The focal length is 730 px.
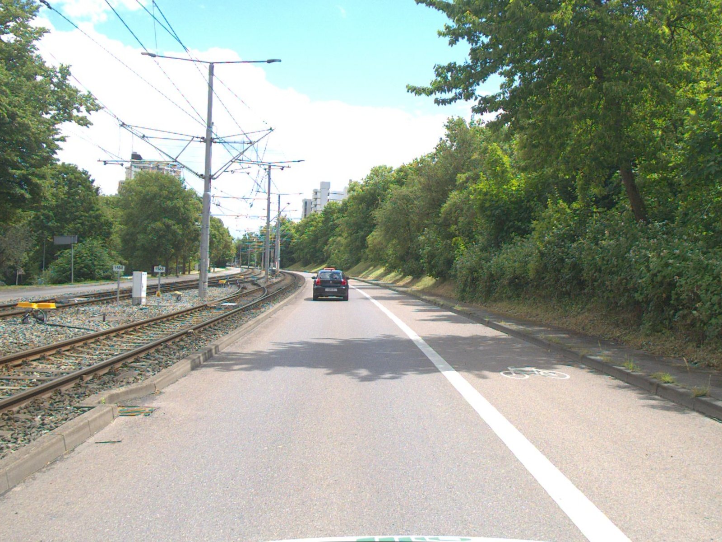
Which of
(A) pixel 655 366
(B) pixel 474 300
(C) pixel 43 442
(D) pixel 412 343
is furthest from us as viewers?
(B) pixel 474 300

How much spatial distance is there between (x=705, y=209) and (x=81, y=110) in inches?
1277

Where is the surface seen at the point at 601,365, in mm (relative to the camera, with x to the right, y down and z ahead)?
(3817, 1427, 11496)

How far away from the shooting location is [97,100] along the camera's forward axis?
38.8m

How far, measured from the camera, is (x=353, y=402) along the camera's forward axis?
8.47 metres

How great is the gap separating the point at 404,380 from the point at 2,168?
2863 centimetres

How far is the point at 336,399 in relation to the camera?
8.67 m

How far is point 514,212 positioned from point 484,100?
14913 millimetres

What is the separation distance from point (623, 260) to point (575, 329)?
2.64m

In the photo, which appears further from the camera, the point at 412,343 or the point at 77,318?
the point at 77,318

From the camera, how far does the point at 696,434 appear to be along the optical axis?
6945 millimetres

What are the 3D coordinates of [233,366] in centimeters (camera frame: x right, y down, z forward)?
(-199, 141, 1137)

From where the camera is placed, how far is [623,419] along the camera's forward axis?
25.0 feet

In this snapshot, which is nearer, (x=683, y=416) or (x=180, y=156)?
(x=683, y=416)

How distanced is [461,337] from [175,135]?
22087 millimetres

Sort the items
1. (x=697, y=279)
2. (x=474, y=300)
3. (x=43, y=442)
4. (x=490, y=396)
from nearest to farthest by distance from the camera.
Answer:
(x=43, y=442)
(x=490, y=396)
(x=697, y=279)
(x=474, y=300)

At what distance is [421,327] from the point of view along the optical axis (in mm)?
19546

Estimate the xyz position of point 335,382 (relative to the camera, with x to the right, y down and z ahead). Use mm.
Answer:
(-337, 1443, 9906)

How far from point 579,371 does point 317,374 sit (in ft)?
13.2

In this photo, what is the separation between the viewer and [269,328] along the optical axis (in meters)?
18.4

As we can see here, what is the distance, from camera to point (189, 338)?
15.8 meters

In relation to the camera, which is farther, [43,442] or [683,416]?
[683,416]

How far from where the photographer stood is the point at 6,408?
7.54 meters
